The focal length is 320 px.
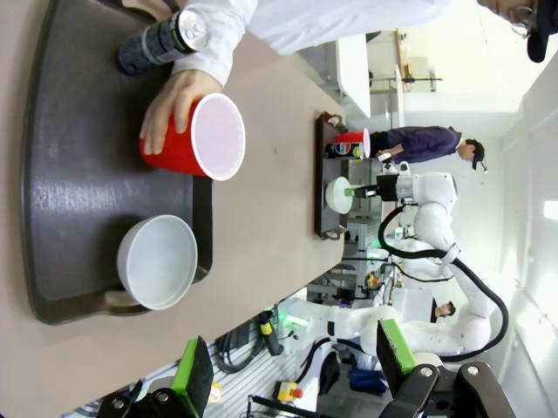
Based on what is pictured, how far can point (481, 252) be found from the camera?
3.69 metres

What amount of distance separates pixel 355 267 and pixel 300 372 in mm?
2043

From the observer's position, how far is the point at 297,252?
33.22 inches

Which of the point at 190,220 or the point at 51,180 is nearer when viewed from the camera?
the point at 51,180

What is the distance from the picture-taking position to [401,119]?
362.0cm

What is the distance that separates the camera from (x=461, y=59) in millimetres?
3252

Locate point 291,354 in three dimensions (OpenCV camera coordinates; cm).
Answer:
(7.9, 56.4, 119.9)

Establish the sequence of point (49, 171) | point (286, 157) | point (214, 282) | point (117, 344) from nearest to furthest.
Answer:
point (49, 171) → point (117, 344) → point (214, 282) → point (286, 157)

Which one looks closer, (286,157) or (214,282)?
(214,282)

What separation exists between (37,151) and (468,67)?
4492 mm

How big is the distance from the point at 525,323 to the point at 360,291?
2209 millimetres

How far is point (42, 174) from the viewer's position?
0.848 ft

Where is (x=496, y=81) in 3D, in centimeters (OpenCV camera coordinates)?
(289.0, -173.5, 307.9)

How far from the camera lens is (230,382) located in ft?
2.71

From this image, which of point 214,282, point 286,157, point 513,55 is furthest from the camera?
point 513,55

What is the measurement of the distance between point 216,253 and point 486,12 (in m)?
4.59

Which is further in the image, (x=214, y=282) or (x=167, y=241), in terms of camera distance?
(x=214, y=282)

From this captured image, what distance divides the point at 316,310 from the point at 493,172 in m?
3.76

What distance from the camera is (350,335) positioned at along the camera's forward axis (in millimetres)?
1026

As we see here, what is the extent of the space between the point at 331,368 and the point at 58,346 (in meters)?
3.05

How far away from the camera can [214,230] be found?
1.728 feet

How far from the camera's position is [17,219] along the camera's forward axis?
23.8 centimetres

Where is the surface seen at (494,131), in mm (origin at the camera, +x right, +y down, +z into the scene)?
(2929, -1118, 3334)
